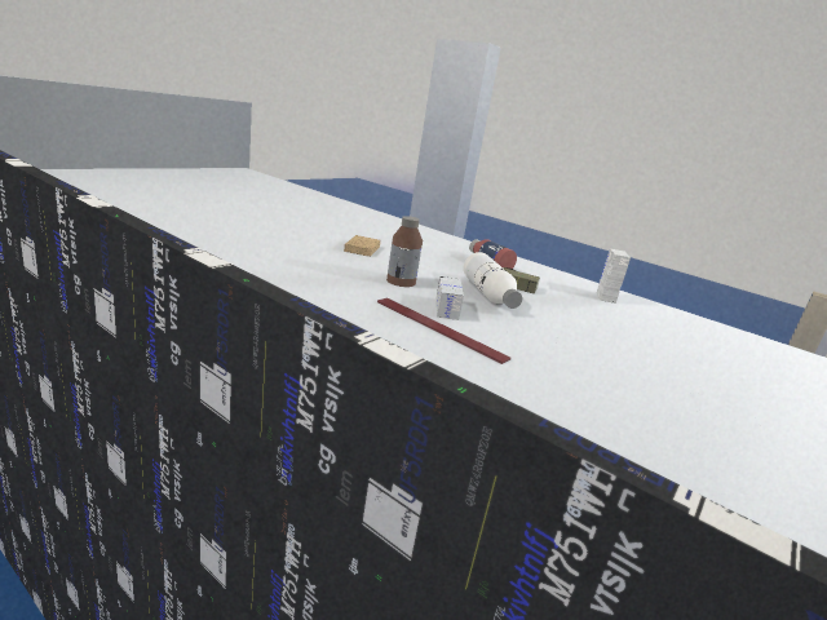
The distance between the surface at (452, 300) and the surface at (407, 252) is 141 mm.
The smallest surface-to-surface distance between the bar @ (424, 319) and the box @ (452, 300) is 21 mm.
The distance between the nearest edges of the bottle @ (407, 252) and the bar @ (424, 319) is 74 mm.
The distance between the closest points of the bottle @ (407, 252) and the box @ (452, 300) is 61 mm.
